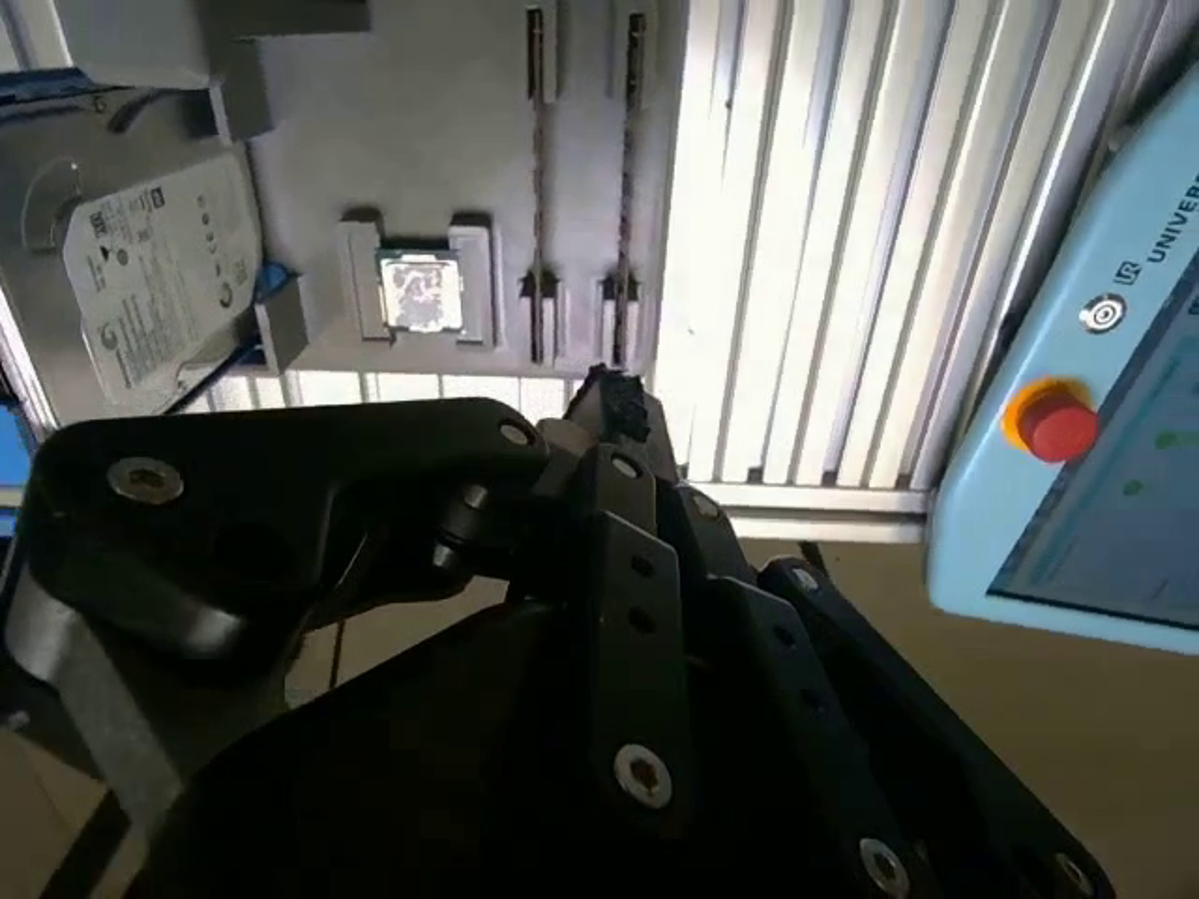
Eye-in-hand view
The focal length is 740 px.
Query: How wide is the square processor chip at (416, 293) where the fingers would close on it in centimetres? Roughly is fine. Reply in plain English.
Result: The square processor chip at (416, 293) has a width of 4 cm.
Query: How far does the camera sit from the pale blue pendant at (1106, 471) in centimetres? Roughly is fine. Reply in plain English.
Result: The distance between the camera and the pale blue pendant at (1106, 471) comes out to 35 cm.
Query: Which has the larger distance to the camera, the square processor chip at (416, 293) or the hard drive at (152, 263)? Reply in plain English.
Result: In terms of distance to the camera, between the square processor chip at (416, 293) and the hard drive at (152, 263) the larger belongs to the square processor chip.
